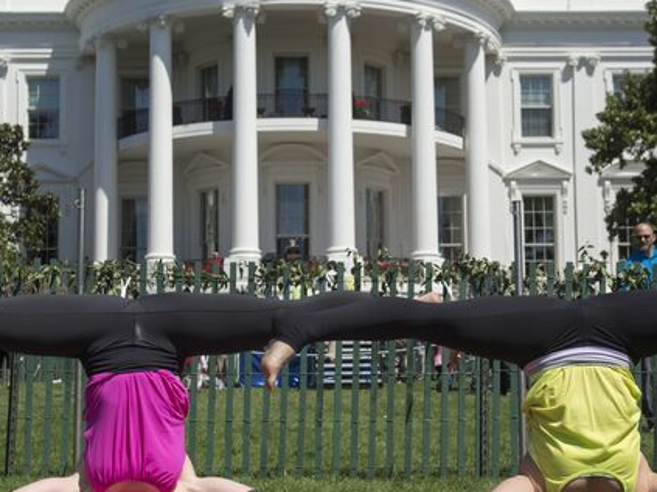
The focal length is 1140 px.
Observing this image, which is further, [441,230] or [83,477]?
[441,230]

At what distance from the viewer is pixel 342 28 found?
26288 millimetres

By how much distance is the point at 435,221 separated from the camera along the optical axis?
2675cm

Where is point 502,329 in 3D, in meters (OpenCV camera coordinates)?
(0.76, 0.37, 4.95)

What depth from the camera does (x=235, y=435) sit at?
10.6 m

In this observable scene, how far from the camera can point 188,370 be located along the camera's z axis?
9356mm

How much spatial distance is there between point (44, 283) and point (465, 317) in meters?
5.84

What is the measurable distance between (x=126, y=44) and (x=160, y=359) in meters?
25.2

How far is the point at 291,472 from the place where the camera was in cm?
893

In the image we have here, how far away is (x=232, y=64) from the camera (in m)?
28.9

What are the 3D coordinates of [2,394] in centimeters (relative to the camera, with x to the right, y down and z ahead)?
(-350, 160, 1225)

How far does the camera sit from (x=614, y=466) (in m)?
4.82

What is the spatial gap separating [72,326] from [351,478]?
13.8ft

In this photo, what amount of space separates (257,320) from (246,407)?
4152mm

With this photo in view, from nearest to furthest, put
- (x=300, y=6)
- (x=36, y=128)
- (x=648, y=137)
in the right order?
(x=648, y=137), (x=300, y=6), (x=36, y=128)

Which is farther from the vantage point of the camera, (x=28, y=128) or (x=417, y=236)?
(x=28, y=128)

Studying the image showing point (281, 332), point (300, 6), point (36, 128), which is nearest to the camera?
point (281, 332)

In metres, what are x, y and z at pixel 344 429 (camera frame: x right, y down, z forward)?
(0.16, 1.87, 11.56)

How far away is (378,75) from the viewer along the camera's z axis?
3001cm

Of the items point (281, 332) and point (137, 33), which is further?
point (137, 33)

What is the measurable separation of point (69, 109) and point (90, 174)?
1942 mm

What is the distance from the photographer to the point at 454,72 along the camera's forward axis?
31.0m

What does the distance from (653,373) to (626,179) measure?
22860mm
